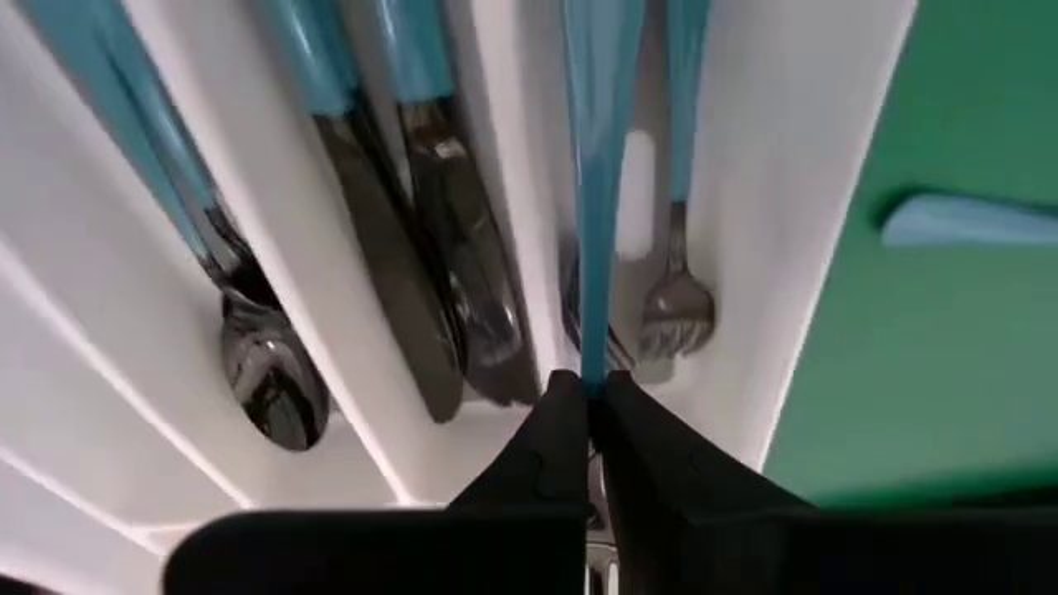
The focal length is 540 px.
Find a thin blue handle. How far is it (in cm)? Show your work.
Pixel: (333, 83)
Opposite edges: (291, 62), (339, 39)
Span in pixels = sqrt((339 - 291)^2 + (62 - 39)^2) = 53 px
Real span: about 1.2 cm
Distance = focal length * real span / span in pixels = 540 * 1.2 / 53 = 12.2 cm
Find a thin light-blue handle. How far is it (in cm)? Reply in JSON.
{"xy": [938, 220], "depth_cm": 16.2}
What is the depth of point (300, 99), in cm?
12.2
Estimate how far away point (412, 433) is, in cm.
18.6
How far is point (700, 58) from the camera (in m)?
0.120
